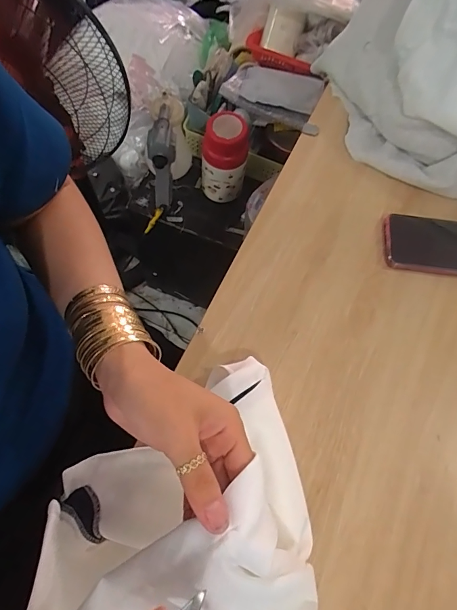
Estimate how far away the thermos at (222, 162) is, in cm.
83.6
